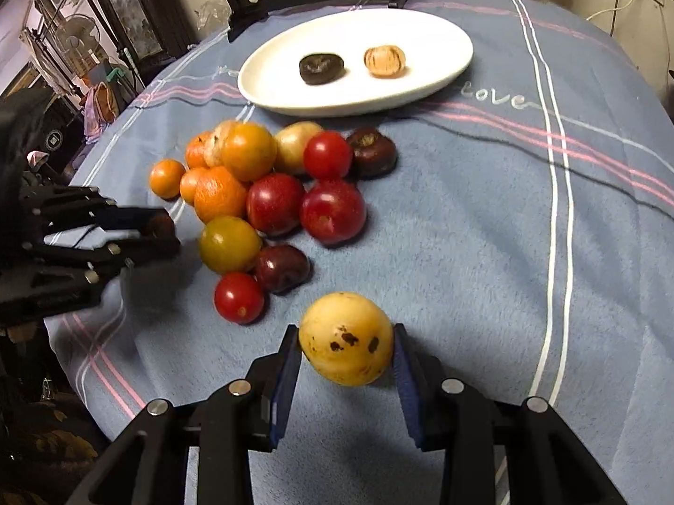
Give your best guess for how wide the spotted yellow fruit at column 344, row 331 is. Give it in centimeters. Answer in a sentence.
Answer:
I'd estimate 3.7 cm.
In terms of depth, which comes first from the camera: the plate at column 438, row 49 or the red tomato at column 237, row 299? Answer in a sentence.
Answer:
The red tomato is closer.
How far apart, point to point, are the small orange at column 167, row 172 and the red tomato at column 237, row 299 (centimeters)? Tell me briefly.
Answer:
Estimated: 16.1 cm.
